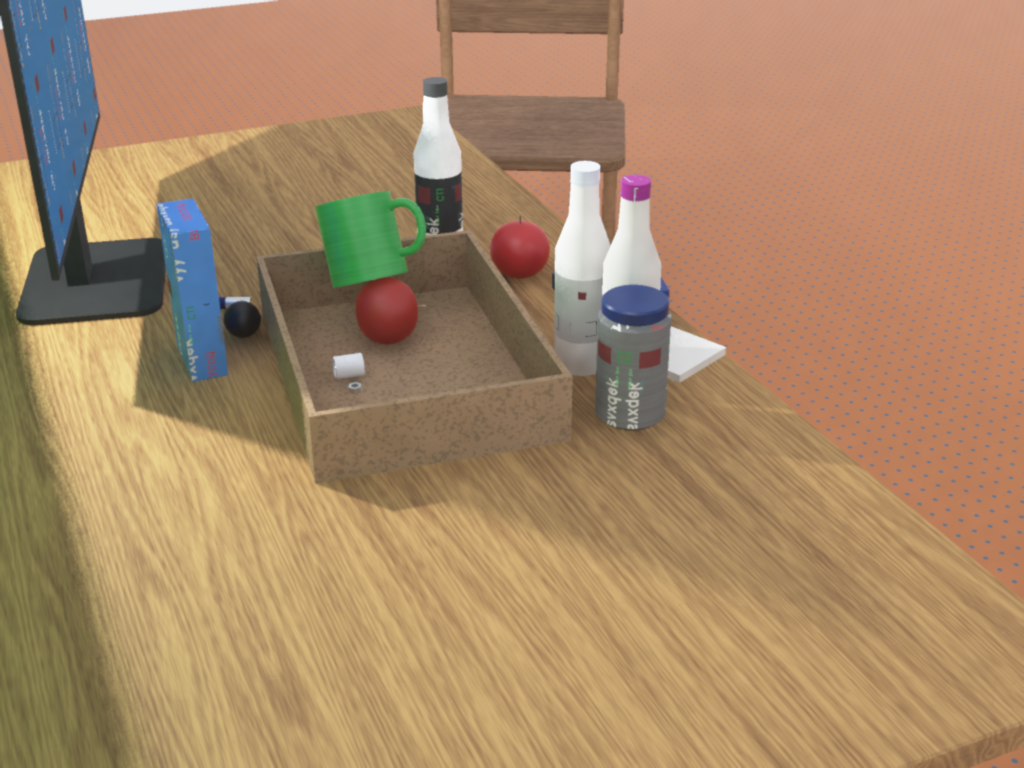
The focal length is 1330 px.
Which of the two, the bottle at (580, 273) or pixel (40, 250), is further from the camera? Reply in plain English. Answer: Of the bottle at (580, 273) and pixel (40, 250), the camera is farther from pixel (40, 250).
Which of the two, the ball at (242, 319) or pixel (937, 316), is further from the camera? Reply in plain English. Answer: Of the ball at (242, 319) and pixel (937, 316), the camera is farther from pixel (937, 316).
How far is the mug at (366, 237) from me, looking through this camera? Round it. Reply in plain English. Answer: The camera sees the mug at (366, 237) at a depth of 1.5 meters.
